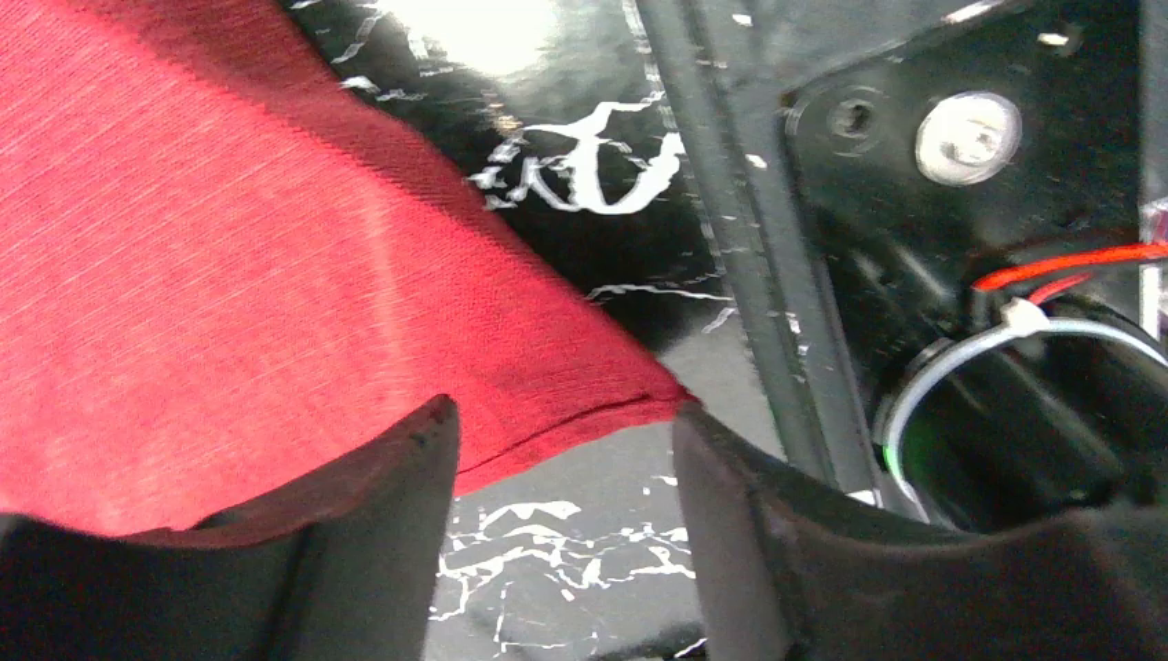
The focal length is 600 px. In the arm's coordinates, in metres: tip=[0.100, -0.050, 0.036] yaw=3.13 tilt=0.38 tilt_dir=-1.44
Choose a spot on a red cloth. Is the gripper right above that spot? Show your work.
Red cloth: at (269, 281)
Where the gripper would land: (564, 398)
Error right in the image ≈ -0.073 m
Error up in the image ≈ 0.029 m
Image right, in the arm's axes = (cos(yaw), sin(yaw)) = (cos(3.13), sin(3.13)) = (-1.000, 0.012)
Image up, in the arm's axes = (-sin(yaw), cos(yaw)) = (-0.012, -1.000)
Move = error right · image right + error up · image up = -0.073 · (-1.000, 0.012) + 0.029 · (-0.012, -1.000) = (0.073, -0.030) m
New position = tip + move = (0.100, -0.050) + (0.073, -0.030) = (0.173, -0.080) m
Distance to move = √(0.073² + (-0.030)²) = 0.079 m
Lined up (within 0.02 m)? 0.079 ≥ 0.02, so no
